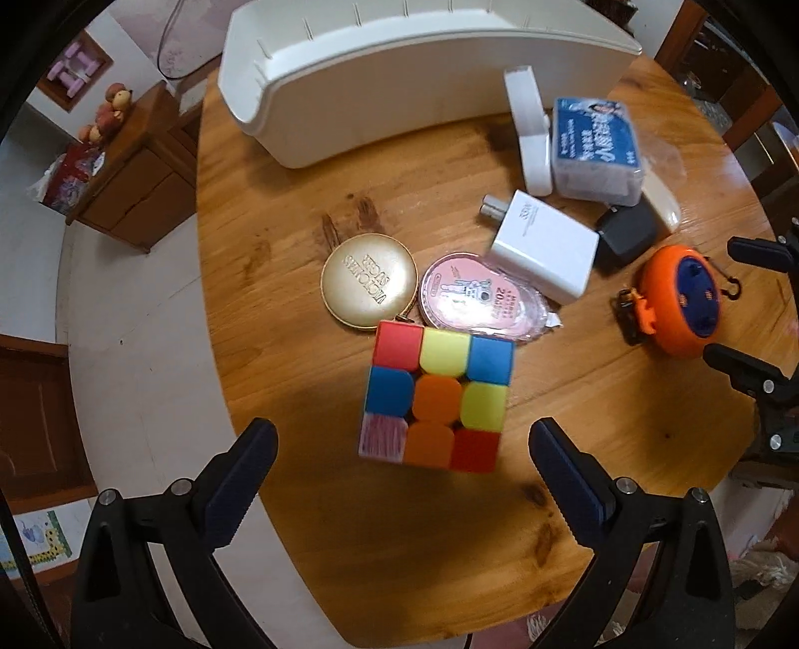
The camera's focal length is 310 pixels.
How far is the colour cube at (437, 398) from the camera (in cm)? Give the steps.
Actual size ≈ 5.3 cm
Edge pixels: (367, 387), (505, 410)
Apparent size = √((505 − 367)² + (410 − 387)²) = 140 px
Depth = focal length × actual size ÷ apparent size = 310 × 5.3 ÷ 140 = 11.7 cm
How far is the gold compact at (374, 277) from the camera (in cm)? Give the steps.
Actual size ≈ 5.2 cm
Edge pixels: (325, 303), (412, 257)
Apparent size = √((412 − 325)² + (303 − 257)²) = 98 px
Depth = focal length × actual size ÷ apparent size = 310 × 5.2 ÷ 98 = 16.4 cm
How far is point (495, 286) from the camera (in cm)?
15.2
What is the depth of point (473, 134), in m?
0.184
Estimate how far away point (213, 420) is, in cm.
84.8
